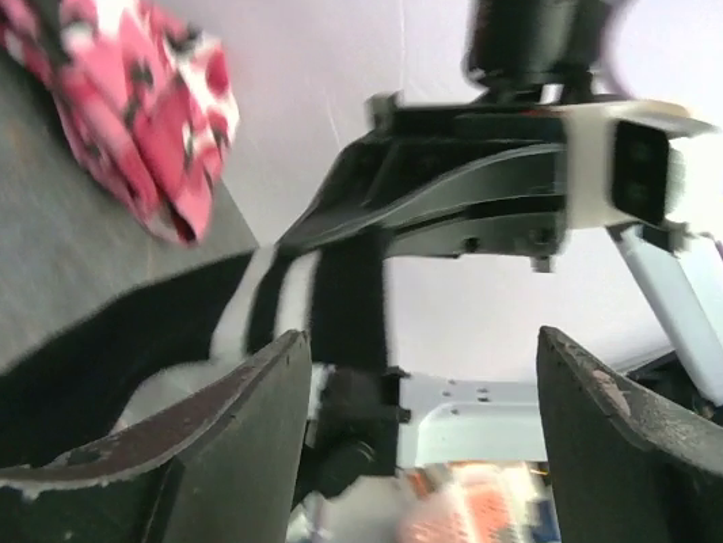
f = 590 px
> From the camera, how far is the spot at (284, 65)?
Its depth is about 0.677 m.
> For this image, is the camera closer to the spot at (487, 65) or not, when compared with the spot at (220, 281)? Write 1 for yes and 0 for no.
0
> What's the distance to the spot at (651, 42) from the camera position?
Somewhere near 0.614 m.
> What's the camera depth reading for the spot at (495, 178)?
It's roughly 0.240 m from the lens.
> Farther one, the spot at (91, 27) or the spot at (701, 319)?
The spot at (91, 27) is further.
